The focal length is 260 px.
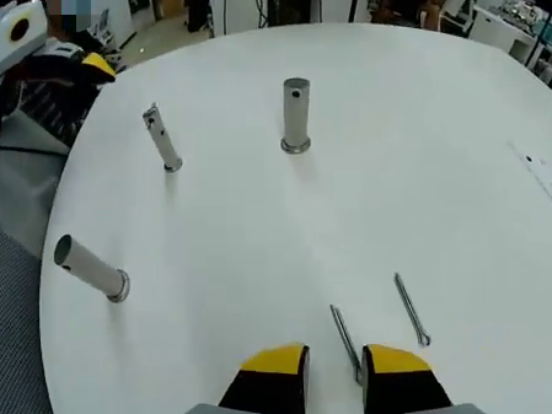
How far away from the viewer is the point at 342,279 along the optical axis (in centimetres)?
15.8

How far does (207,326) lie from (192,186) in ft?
0.380

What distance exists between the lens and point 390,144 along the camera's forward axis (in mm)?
227

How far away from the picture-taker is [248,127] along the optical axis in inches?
9.97

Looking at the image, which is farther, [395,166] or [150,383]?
[395,166]

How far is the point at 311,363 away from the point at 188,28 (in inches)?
162.01

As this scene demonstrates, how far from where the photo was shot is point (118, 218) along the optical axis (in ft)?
0.673

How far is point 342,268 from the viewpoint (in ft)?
0.533

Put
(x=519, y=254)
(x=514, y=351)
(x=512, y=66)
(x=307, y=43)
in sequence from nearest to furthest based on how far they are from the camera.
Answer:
(x=514, y=351)
(x=519, y=254)
(x=307, y=43)
(x=512, y=66)

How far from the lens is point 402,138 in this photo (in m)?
0.231

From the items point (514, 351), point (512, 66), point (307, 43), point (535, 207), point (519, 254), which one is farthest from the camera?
point (512, 66)

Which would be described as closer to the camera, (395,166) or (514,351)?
(514,351)

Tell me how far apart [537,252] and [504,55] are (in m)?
0.819

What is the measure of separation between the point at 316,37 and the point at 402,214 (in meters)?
0.397

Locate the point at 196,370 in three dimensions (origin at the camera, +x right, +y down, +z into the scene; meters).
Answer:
(-0.054, 0.097, 0.132)

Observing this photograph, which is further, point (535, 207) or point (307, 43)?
point (307, 43)

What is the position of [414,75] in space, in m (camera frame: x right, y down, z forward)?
(0.197, -0.206, 0.317)

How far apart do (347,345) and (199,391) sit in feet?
0.314

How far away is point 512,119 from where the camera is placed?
0.865 ft

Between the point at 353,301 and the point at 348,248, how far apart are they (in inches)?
1.46

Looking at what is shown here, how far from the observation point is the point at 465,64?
1.226ft

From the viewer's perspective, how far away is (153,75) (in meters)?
0.374

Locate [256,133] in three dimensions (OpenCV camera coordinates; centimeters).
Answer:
(-2.0, -7.1, 24.6)
